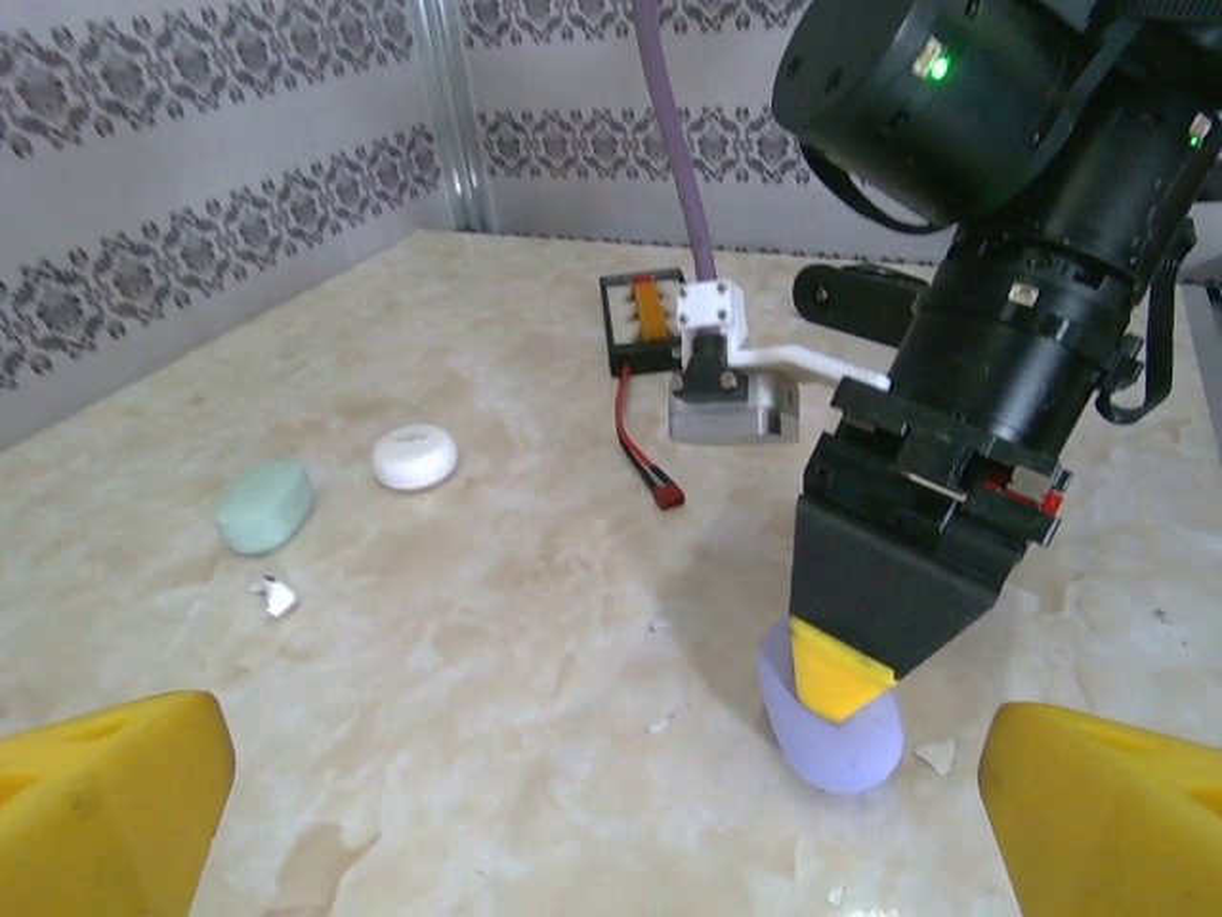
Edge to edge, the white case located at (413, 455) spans 4.8 cm.
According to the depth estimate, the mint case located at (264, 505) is 38.5 cm from the camera.
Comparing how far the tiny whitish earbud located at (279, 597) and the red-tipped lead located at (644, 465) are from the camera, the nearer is the tiny whitish earbud.
